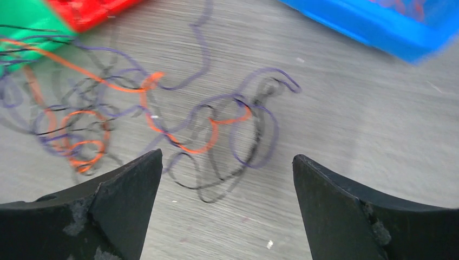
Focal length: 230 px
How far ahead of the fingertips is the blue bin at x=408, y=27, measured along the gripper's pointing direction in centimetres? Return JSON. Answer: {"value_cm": 9.6}
